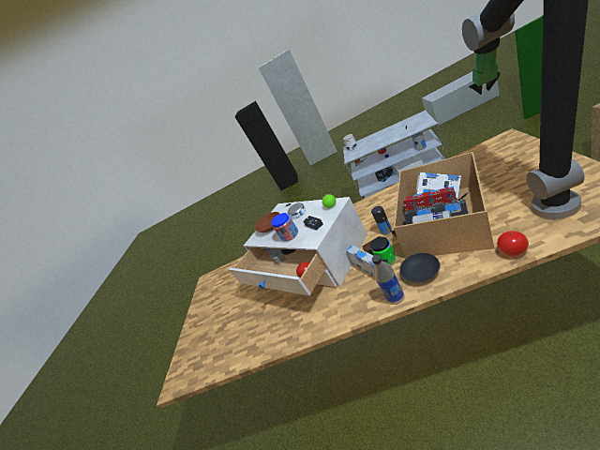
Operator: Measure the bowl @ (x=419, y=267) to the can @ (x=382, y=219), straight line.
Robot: 0.9 feet.
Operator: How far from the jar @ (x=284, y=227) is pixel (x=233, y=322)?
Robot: 1.8 feet.
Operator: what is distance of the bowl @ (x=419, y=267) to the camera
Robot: 3.7 feet.
